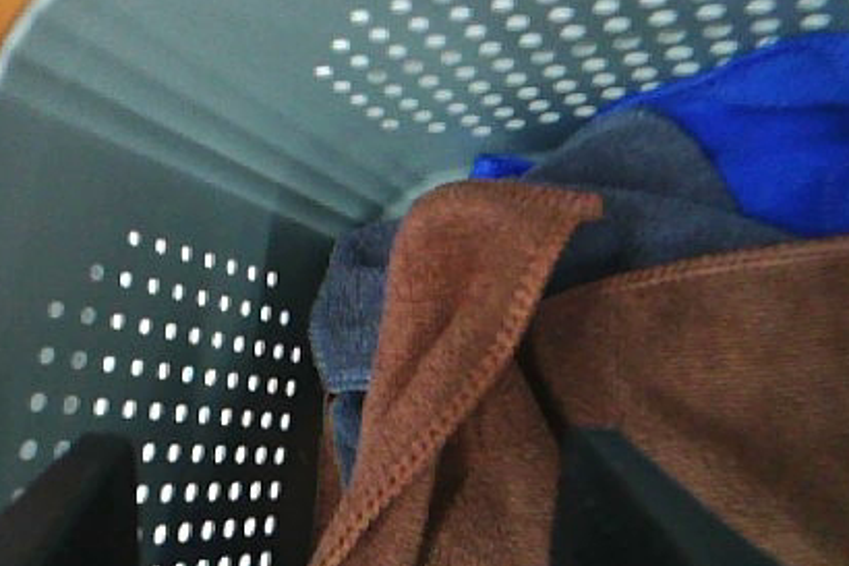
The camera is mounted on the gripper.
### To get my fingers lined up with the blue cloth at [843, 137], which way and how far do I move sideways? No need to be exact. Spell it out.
One hundred twenty-one millimetres to the right

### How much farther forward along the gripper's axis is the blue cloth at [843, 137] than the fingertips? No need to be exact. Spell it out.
One hundred thirty-four millimetres

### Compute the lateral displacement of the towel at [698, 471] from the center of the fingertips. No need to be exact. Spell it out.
Seventy-two millimetres to the right

